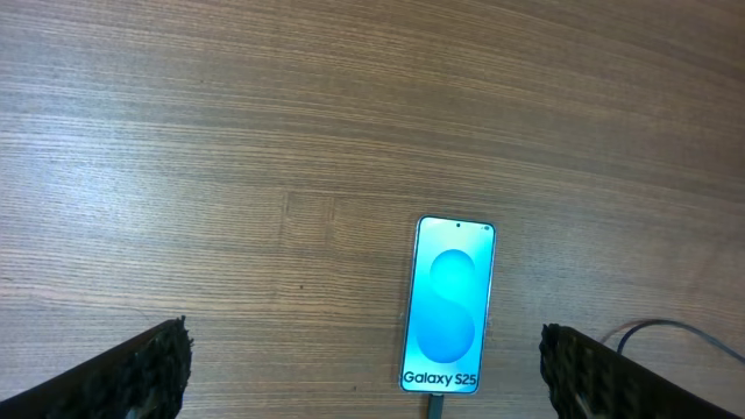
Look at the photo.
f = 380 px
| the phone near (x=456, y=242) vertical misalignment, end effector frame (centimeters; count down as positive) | 9.2 |
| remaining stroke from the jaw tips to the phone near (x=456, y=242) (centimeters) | 20.3 |
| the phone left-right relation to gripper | right |
